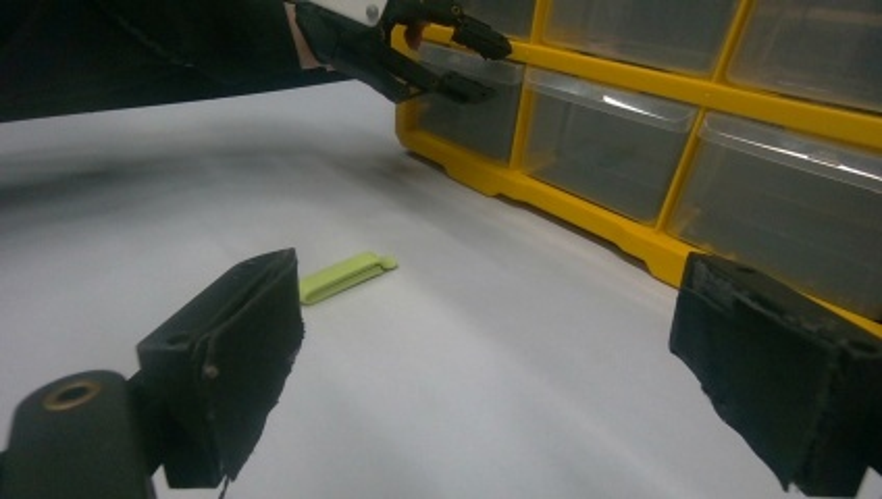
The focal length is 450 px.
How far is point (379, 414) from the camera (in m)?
0.196
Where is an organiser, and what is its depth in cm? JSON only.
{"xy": [666, 156], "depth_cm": 27.4}
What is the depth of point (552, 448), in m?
0.187
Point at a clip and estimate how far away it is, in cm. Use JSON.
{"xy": [342, 275], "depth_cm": 26.1}
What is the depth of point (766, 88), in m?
0.227
